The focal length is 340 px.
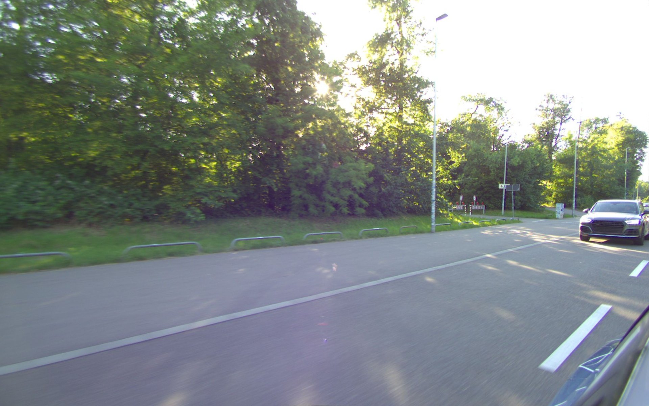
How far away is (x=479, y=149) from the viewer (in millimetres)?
37626

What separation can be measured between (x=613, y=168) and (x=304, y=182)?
56.8m

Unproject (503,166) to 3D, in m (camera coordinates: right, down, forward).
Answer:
(19.89, -3.37, 36.39)

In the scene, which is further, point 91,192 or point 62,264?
point 91,192

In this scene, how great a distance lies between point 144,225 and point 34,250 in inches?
152

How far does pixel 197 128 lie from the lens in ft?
44.9

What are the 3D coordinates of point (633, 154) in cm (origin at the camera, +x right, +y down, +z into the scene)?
(5511, -749, 5893)

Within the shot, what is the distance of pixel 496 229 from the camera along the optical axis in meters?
17.7

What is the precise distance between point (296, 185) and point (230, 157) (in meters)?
3.48

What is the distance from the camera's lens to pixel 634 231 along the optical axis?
12.1m

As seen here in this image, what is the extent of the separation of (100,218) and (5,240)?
283 cm

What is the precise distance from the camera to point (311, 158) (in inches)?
620

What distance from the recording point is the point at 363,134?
22218mm

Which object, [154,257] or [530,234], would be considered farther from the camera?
[530,234]

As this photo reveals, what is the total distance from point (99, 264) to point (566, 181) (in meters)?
65.7

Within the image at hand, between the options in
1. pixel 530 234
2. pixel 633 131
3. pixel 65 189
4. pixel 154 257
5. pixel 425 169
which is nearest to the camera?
pixel 154 257

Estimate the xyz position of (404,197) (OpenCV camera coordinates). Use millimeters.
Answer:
(5340, -81, 21375)

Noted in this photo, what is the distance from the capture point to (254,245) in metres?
10.4

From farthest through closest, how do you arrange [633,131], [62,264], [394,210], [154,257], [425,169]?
[633,131] > [425,169] > [394,210] > [154,257] > [62,264]

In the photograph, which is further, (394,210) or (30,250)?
(394,210)

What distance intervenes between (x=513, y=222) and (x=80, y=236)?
2427 cm

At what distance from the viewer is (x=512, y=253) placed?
966 cm

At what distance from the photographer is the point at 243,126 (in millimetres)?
16828
